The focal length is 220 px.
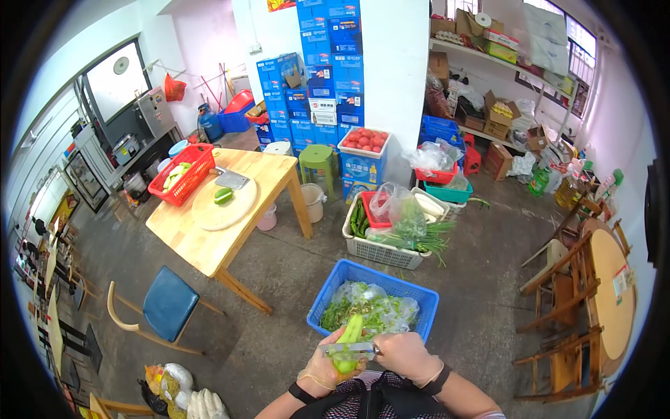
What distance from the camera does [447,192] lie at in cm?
137.3

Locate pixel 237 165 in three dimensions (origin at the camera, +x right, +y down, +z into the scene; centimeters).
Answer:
(-52.9, -26.2, 106.0)

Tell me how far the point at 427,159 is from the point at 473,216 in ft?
2.77

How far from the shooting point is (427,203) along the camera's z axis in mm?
1320

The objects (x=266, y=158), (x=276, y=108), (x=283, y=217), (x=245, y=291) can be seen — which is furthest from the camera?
(x=283, y=217)

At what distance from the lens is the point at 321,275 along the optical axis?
1370 mm

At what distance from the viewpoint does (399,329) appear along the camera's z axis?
1.02m

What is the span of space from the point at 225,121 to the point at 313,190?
1.50m

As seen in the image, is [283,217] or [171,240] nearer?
[171,240]

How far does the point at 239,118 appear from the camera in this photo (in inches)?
83.14

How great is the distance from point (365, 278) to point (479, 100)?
230.3 cm

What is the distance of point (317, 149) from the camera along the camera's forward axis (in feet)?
4.95

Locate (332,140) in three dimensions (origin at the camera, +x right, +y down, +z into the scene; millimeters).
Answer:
(-23, -554, 1573)

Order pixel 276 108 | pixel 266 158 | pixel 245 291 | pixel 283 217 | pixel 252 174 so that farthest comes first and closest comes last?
pixel 283 217
pixel 276 108
pixel 266 158
pixel 252 174
pixel 245 291

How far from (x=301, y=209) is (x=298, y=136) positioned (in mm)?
693

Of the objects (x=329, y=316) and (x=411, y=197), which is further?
(x=411, y=197)

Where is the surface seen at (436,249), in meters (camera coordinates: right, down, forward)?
(0.602, 0.211, 1.173)

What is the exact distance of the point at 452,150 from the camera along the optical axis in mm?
1315

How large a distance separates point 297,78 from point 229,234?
121.8cm

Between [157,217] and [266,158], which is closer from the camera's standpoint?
[157,217]

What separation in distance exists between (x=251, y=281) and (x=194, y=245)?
26.15 inches

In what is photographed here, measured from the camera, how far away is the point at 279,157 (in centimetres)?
109.0

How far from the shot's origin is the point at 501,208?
1.62 meters
